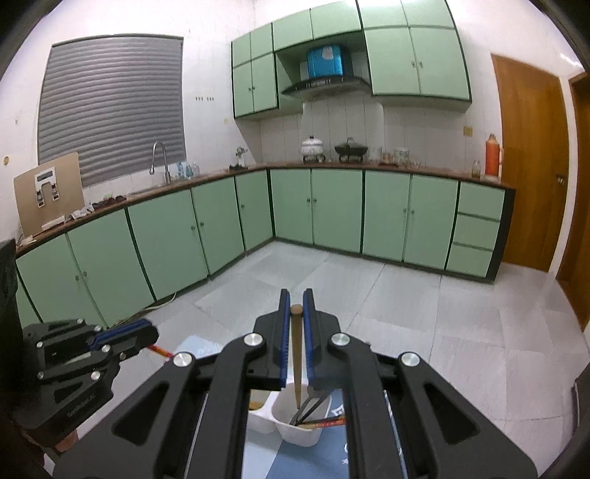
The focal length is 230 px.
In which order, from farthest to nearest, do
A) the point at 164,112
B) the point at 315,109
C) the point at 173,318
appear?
the point at 315,109 > the point at 164,112 > the point at 173,318

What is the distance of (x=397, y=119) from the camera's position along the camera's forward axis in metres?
1.724

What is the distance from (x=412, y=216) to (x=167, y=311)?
74.57 inches

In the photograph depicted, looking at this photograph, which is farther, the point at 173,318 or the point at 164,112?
the point at 164,112

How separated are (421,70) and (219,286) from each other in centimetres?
224.5

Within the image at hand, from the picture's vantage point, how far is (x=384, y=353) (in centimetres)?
97.2

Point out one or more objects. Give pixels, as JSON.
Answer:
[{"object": "chopstick", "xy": [296, 361]}]

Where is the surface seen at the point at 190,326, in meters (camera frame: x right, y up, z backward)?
(-0.651, -0.529, -1.216)

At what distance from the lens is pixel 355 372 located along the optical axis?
6.0 cm

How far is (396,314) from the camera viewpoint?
47.93 inches

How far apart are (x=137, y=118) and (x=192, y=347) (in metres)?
1.928

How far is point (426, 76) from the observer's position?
3.592 ft

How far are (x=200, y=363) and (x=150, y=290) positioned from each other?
5.237ft

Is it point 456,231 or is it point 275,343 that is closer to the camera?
point 275,343

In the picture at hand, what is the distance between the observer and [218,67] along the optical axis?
1.834 meters

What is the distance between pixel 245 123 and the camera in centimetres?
237.9

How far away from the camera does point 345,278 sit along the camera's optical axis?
1.633 metres

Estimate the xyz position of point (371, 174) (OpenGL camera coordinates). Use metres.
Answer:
(0.561, 0.498, -1.578)
